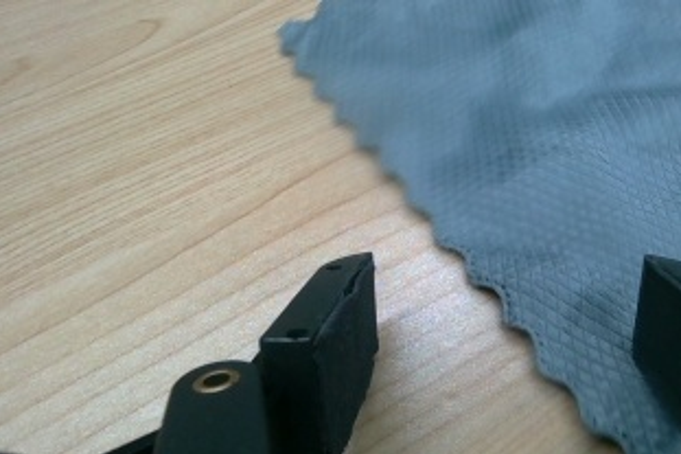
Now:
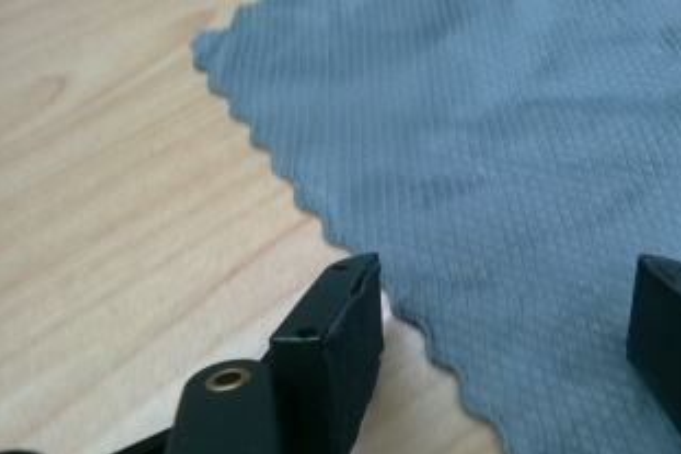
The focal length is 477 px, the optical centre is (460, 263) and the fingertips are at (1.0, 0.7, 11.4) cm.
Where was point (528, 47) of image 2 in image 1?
[596, 45]
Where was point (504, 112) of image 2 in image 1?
[573, 101]
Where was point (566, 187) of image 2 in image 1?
[634, 167]
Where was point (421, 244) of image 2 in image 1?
[496, 217]
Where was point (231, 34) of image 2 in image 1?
[315, 23]
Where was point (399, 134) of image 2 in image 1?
[475, 118]
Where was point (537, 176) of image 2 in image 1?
[604, 156]
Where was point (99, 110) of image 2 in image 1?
[188, 48]
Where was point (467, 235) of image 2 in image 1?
[537, 206]
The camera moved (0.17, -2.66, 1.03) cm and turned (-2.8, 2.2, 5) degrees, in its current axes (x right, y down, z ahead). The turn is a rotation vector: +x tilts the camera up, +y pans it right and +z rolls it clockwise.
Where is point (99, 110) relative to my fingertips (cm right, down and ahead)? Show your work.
Match in image 1: (188, 48)
Lens distortion: small
Without the rotation = (188, 48) rotated by (2.8, -2.2, -5) degrees = (137, 40)
Disparity in y = 40 - 110 = -70 px
Pixels from centre = 40 - 263 = -223 px
Depth = (focal length × move down - pixels from centre × move ahead) / disparity = (477 × (-2.66) - (-223) × 1.03) / (-70) = (-1268.82 - (-229.69)) / (-70) = -1039.13 / (-70) = 14.8 cm
Right of the camera = (x - centre x) × depth / focal length = (99 - 460) × 14.8 / 477 = -11.2 cm
Down from the camera = (y - centre y) × depth / focal length = (110 - 263) × 14.8 / 477 = -4.7 cm
From the fingertips = (right, down, depth) - fingertips = (-11.2, -4.7, 14.8) - (1.0, 0.7, 11.4) = (-12.2, -5.4, 3.4) cm
If I closed now, would that point be between the fingertips? no
